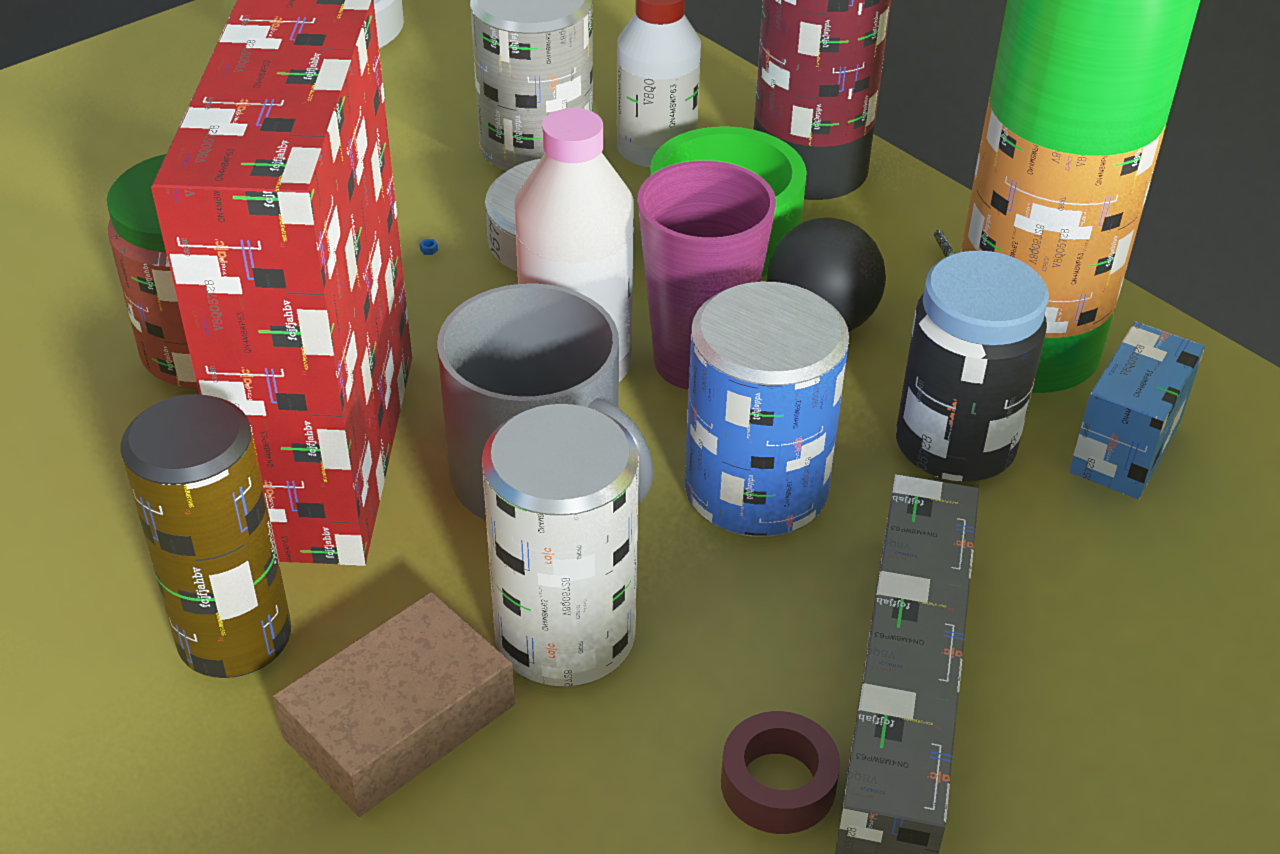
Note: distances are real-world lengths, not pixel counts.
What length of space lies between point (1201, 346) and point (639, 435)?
30.3cm

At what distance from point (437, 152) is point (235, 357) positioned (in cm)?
38.5

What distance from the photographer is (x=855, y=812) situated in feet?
2.124

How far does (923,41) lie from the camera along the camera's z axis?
235.5cm

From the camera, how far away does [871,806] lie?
0.647 meters

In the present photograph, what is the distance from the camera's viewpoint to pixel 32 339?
92.0cm

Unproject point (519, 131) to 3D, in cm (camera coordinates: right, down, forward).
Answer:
(-7.5, -18.4, 101.4)

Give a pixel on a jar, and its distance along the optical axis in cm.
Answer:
(971, 365), 78.6 cm

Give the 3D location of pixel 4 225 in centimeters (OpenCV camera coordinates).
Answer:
(-38.9, -12.3, 99.7)

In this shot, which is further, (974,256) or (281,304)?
(974,256)

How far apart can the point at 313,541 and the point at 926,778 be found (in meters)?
0.315

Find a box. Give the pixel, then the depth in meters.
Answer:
(911, 674), 0.695 meters

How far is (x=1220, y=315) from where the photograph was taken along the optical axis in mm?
1907

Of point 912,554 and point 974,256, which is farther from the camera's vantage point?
point 974,256

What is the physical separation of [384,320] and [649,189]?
15.4 centimetres

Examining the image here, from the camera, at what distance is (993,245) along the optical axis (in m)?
0.851

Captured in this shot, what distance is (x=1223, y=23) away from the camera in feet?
7.889

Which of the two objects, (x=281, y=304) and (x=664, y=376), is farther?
(x=664, y=376)

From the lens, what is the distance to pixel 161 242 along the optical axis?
0.820 m
